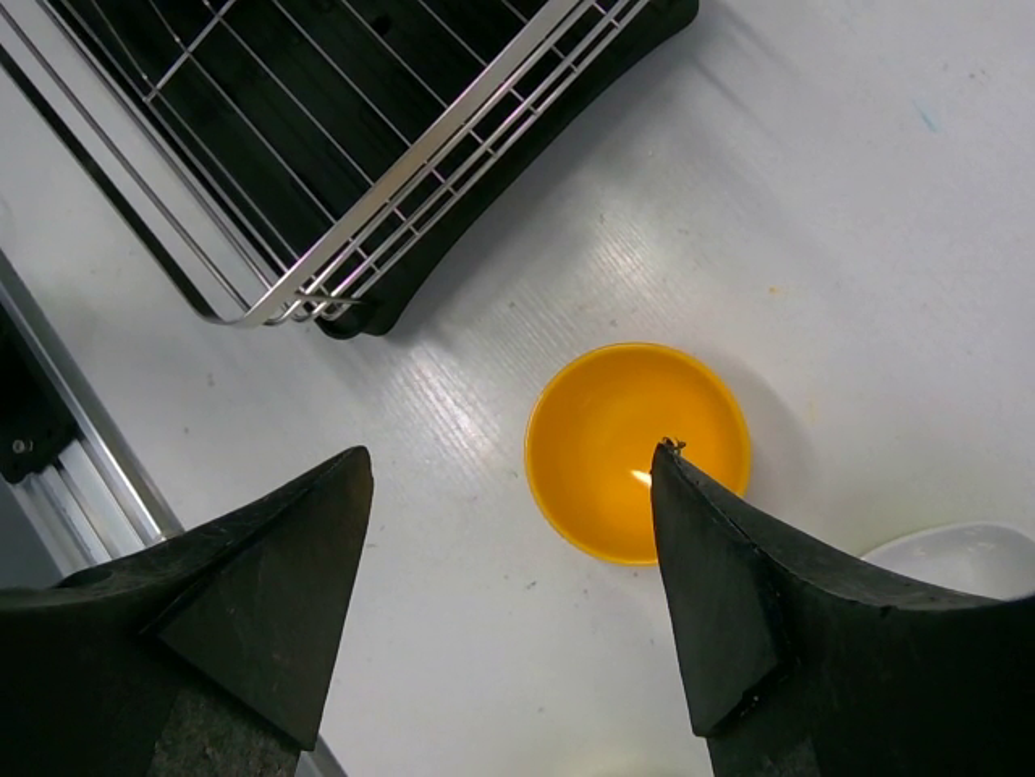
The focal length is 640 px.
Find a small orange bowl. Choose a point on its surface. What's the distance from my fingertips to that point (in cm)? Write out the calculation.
Where the fingertips would meet: pixel (507, 464), depth ≈ 14.9 cm
Small orange bowl: pixel (631, 395), depth ≈ 34.7 cm
Ahead = object depth − fingertip depth = 34.7 − 14.9 = 19.8 cm
Right of the fingertips ≈ 6.0 cm
Down from the fingertips ≈ -1.3 cm
Straight-line distance = √(ahead² + right² + down²) = √(19.8² + 6.0² + (-1.3)²) = 20.7 cm
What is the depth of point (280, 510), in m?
0.102
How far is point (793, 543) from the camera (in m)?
0.090
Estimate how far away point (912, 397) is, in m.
0.340
